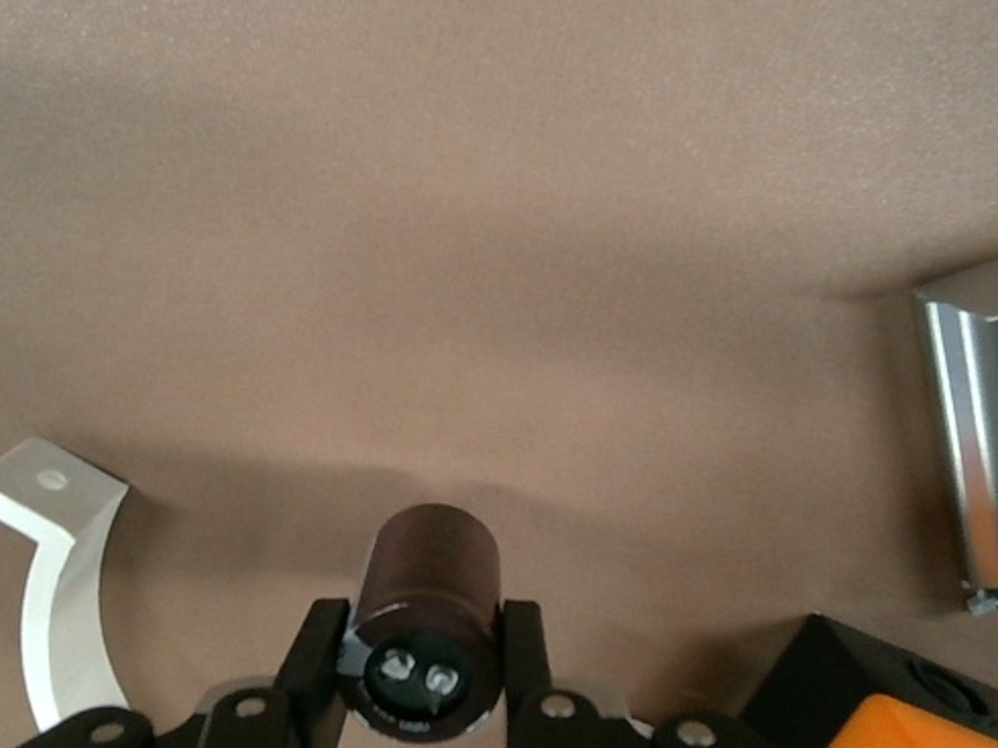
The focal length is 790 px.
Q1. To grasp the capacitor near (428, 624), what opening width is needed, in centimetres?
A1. 2.6 cm

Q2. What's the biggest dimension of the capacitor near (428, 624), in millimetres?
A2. 49 mm

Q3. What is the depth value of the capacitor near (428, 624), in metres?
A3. 0.137 m

